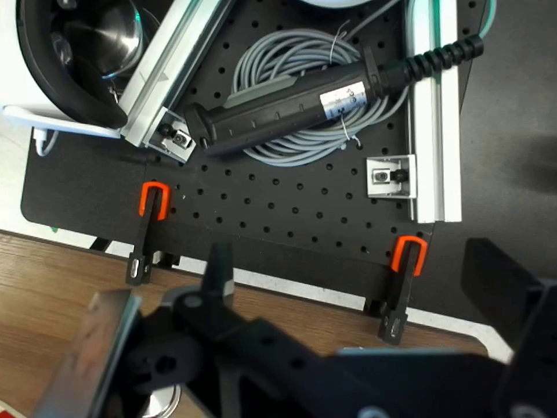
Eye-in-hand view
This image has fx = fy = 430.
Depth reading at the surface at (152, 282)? ~46 centimeters
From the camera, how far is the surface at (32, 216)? ~48 centimeters
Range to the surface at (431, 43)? ~39 centimeters
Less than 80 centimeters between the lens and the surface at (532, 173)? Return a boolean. true
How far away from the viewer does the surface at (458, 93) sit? ~42 centimeters
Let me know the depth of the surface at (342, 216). ~44 centimeters
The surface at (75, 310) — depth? ~48 centimeters
